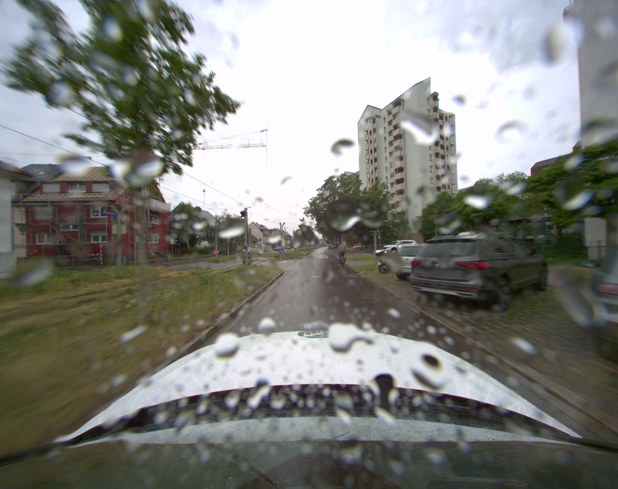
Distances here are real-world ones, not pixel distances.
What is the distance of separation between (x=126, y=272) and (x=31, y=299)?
6037 millimetres

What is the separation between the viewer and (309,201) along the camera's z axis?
47995mm

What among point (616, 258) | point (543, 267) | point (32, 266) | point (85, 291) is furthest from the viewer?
point (32, 266)

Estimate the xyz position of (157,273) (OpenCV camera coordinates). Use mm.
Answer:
(-10101, 1928, 15033)

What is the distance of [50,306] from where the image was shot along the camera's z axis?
659 cm

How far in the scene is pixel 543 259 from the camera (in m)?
6.41

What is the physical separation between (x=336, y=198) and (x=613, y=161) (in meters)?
37.8

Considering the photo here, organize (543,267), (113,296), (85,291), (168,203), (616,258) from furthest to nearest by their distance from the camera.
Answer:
1. (168,203)
2. (85,291)
3. (113,296)
4. (543,267)
5. (616,258)

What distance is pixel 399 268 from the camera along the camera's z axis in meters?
8.97

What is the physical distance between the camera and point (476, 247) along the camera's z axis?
491 centimetres

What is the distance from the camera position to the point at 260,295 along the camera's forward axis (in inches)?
282

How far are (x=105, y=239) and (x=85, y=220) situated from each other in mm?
3490

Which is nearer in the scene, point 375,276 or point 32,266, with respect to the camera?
point 375,276

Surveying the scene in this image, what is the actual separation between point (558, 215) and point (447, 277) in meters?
9.82

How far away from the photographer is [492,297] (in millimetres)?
4771

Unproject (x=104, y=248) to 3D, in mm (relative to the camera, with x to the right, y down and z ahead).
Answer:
(-22616, 576, 24992)

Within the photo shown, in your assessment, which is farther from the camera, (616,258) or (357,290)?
(357,290)

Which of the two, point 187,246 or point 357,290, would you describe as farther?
point 187,246

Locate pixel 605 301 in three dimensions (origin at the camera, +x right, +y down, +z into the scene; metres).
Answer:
(3.33, 0.65, 2.64)

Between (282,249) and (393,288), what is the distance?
1940 centimetres

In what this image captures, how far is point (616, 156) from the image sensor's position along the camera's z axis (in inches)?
367

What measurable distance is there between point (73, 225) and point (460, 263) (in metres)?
34.4

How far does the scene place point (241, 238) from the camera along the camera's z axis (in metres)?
55.6
